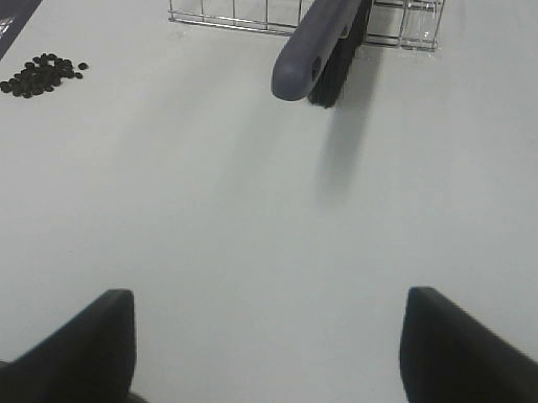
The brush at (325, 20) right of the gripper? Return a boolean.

True

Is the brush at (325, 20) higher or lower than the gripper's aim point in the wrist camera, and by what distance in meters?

In tool coordinates, the vertical delta from the gripper's pointing axis to the brush at (325, 20) is 0.053 meters up.

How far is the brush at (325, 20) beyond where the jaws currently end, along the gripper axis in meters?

In the pointing direction, the distance still to close between the jaws and the brush at (325, 20) is 0.275 meters.

